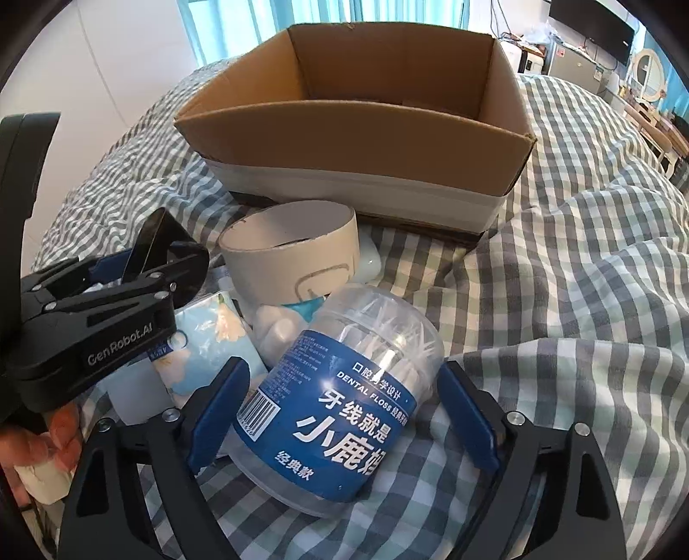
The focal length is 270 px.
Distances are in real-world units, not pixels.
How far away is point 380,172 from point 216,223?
0.15 metres

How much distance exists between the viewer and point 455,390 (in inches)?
3.53

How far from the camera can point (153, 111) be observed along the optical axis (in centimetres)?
37.8

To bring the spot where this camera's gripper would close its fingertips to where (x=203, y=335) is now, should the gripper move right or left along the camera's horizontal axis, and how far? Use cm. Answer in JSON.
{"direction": "left", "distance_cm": 6.2}

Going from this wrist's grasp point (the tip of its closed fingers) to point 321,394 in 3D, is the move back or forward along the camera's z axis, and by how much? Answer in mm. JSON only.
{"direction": "back", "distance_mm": 43}

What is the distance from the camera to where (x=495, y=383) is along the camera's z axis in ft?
0.32

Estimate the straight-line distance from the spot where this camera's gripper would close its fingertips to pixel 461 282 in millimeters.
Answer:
88

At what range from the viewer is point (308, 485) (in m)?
0.07

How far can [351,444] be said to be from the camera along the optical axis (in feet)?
0.27

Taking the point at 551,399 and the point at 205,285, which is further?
the point at 205,285

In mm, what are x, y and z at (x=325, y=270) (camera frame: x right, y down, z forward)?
(-9, -9, 125)

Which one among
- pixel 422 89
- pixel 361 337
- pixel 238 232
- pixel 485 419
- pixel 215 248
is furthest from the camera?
pixel 422 89

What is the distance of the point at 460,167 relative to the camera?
0.11 m

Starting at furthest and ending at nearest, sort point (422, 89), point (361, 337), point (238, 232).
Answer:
1. point (422, 89)
2. point (238, 232)
3. point (361, 337)

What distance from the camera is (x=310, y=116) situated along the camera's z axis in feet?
0.36

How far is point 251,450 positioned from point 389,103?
33.7 cm

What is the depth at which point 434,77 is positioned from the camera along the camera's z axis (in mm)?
199

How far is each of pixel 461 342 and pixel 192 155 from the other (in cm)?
33.8

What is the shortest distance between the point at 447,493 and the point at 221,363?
0.11 meters

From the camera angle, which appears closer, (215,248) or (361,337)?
(361,337)

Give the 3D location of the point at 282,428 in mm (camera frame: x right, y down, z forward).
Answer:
(-22, 49, 82)

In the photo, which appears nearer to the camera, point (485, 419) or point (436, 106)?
point (485, 419)

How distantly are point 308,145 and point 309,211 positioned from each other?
0.172 ft

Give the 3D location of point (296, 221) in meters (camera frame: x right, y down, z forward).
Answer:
(-0.033, -0.048, 0.182)

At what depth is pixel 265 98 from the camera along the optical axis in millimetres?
203

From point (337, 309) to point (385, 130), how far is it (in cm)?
8.6

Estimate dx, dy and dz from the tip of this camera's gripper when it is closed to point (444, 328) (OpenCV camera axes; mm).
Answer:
(55, -14, 12)
